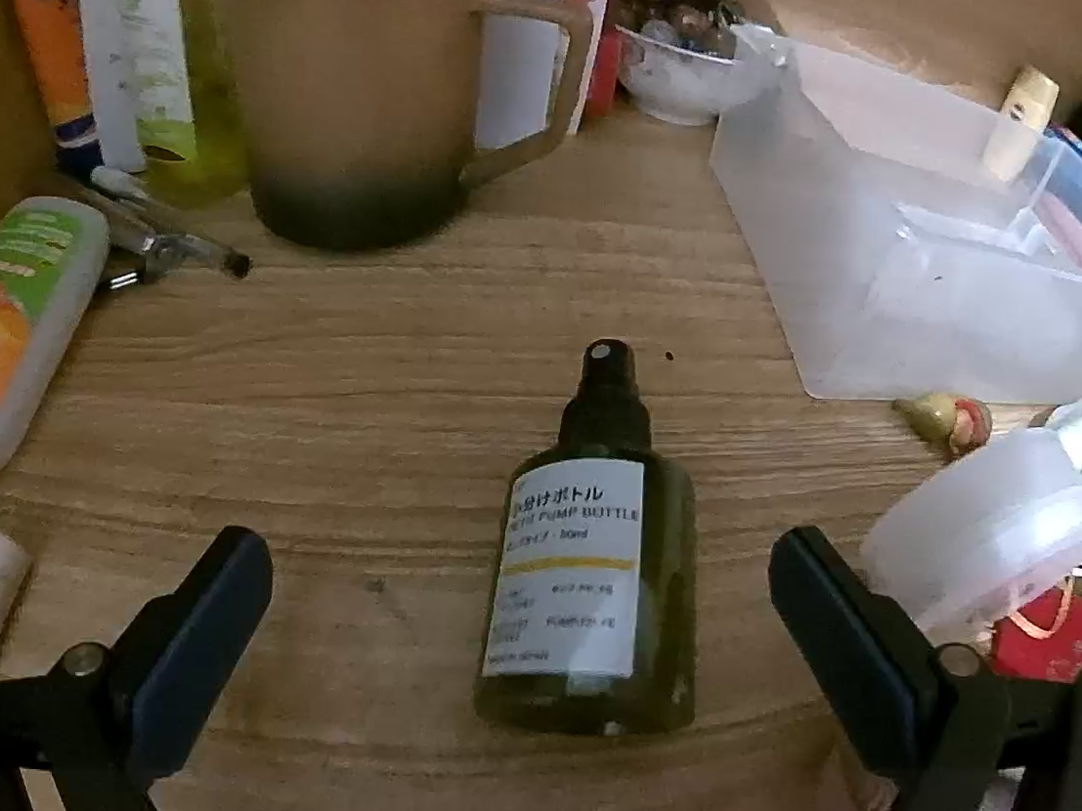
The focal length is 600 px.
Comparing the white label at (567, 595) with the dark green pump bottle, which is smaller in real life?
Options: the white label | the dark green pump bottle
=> the white label
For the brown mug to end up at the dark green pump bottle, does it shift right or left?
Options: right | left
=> right
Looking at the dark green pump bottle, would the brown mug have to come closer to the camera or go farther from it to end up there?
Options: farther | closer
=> closer
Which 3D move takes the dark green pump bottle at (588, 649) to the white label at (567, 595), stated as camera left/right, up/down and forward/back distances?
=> 0.003 m left, 0.007 m up and 0.007 m forward
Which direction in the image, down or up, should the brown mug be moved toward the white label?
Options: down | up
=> down
